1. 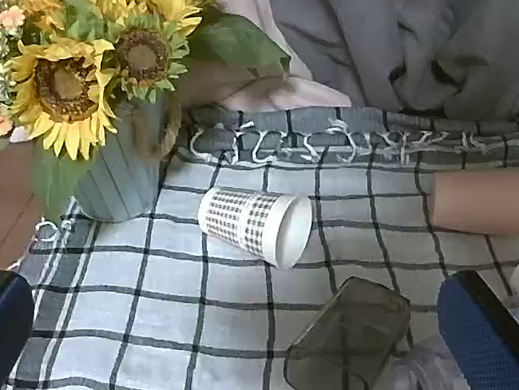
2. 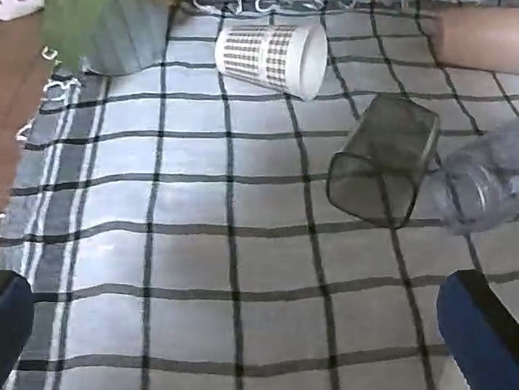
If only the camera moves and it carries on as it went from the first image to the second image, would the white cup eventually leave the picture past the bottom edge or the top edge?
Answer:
the top edge
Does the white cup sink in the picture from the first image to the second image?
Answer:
no
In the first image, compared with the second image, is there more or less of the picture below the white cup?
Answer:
less
